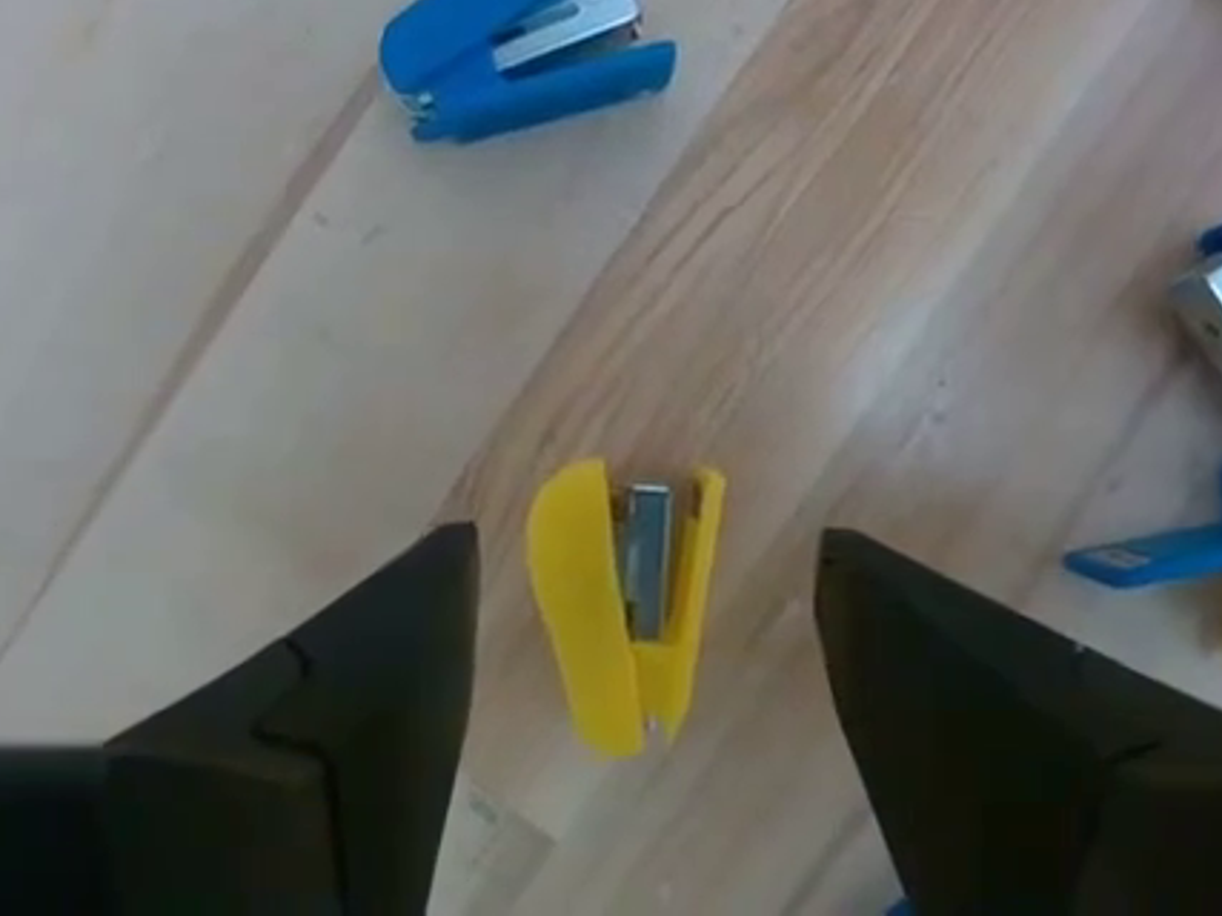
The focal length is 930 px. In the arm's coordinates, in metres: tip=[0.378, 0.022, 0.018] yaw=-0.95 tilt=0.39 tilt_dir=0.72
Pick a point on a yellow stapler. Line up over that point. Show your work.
Yellow stapler: at (622, 542)
Where the gripper would land: (644, 545)
Offset right in the image: about -0.002 m
Offset up in the image: about 0.000 m
Image right, in the arm's axes = (cos(yaw), sin(yaw)) = (cos(-0.95), sin(-0.95)) = (0.582, -0.813)
Image up, in the arm's axes = (-sin(yaw), cos(yaw)) = (0.813, 0.582)
Move = offset right * image right + offset up * image up = -0.002 * (0.582, -0.813) + 0.000 * (0.813, 0.582) = (-0.001, 0.002) m
Target = tip + move = (0.378, 0.022) + (-0.001, 0.002) = (0.377, 0.024) m
Distance to move = sqrt((-0.001)^2 + 0.002^2) = 0.002 m
Lined up to begin with (within 0.02 m)? 0.002 < 0.02, so yes
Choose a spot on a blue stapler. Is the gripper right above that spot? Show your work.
Blue stapler: at (513, 52)
Where the gripper would land: (644, 545)
Offset right in the image: about -0.018 m
Offset up in the image: about 0.067 m
Image right, in the arm's axes = (cos(yaw), sin(yaw)) = (cos(-0.95), sin(-0.95)) = (0.582, -0.813)
Image up, in the arm's axes = (-sin(yaw), cos(yaw)) = (0.813, 0.582)
Move = offset right * image right + offset up * image up = -0.018 * (0.582, -0.813) + 0.067 * (0.813, 0.582) = (0.044, 0.054) m
Target = tip + move = (0.378, 0.022) + (0.044, 0.054) = (0.422, 0.076) m
Distance to move = sqrt(0.044^2 + 0.054^2) = 0.070 m
Lined up (within 0.02 m)? 0.070 >= 0.02, so no
